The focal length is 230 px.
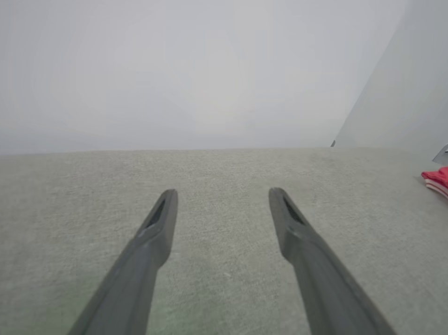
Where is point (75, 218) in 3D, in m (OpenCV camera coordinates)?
(-0.114, 0.040, 0.174)

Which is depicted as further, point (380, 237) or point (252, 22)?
point (252, 22)

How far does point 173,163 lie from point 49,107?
220 mm

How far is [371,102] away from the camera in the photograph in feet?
2.083

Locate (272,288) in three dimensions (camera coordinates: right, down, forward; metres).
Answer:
(0.033, 0.083, 0.158)

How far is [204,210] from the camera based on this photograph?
0.672 feet

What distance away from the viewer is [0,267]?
137 millimetres

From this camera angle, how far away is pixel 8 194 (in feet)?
0.597

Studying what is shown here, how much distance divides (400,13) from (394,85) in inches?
8.07

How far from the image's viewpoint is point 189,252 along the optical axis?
169mm

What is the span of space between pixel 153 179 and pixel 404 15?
2.194 ft

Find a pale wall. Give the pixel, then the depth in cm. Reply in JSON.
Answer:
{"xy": [159, 70], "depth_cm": 35.3}

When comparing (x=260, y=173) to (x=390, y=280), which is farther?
(x=260, y=173)

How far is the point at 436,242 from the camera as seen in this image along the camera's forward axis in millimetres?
226

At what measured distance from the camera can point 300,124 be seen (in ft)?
1.821

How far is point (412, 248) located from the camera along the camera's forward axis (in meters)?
0.212

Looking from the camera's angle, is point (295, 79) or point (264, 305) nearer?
point (264, 305)

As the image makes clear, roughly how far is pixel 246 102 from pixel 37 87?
338mm
